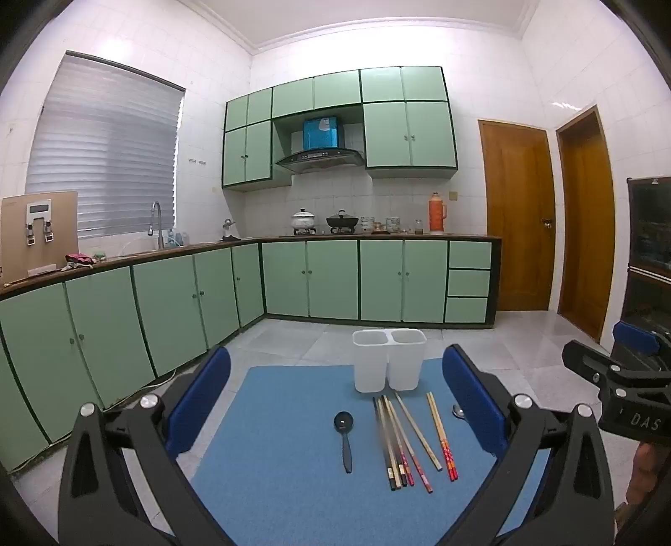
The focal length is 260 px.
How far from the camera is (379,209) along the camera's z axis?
8.311 feet

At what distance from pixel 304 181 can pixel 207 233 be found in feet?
3.863

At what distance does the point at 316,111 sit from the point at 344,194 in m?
0.915

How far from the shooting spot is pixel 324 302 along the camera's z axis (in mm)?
2286

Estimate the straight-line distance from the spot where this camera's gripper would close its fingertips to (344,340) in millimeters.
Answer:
1874

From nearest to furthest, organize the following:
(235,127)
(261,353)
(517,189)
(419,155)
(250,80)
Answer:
(261,353) < (419,155) < (517,189) < (235,127) < (250,80)

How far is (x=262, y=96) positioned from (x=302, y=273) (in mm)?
1937

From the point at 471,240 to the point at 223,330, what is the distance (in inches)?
81.10

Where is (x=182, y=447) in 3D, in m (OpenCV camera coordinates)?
(-0.054, 0.059, 0.062)

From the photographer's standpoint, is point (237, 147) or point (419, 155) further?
point (237, 147)

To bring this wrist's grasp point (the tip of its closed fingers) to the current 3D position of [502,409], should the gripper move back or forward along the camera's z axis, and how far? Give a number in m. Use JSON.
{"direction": "back", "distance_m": 0.065}

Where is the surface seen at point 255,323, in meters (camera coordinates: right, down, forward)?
(-0.777, 0.449, 2.325)

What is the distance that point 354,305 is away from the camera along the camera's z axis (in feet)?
7.263

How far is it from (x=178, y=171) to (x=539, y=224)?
3.619m

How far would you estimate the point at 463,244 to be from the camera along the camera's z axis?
6.133ft

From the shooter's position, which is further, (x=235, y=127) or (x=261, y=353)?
(x=235, y=127)

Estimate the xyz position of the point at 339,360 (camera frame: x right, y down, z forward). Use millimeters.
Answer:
(10, 557, 1631)

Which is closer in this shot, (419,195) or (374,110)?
(374,110)

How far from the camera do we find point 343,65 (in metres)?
2.286

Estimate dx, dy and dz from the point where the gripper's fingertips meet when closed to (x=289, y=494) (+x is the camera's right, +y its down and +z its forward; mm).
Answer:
(-67, 271, 129)

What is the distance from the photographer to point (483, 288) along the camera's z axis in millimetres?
1882

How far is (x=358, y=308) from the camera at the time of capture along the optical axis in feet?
7.254

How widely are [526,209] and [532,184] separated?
0.300m

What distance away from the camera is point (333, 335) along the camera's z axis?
2.052 metres

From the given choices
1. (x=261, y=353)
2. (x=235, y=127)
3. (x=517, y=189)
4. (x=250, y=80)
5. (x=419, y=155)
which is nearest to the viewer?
(x=261, y=353)

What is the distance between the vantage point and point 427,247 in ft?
6.408

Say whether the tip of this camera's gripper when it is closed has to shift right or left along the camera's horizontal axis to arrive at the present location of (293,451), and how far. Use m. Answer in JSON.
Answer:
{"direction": "left", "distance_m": 0.072}
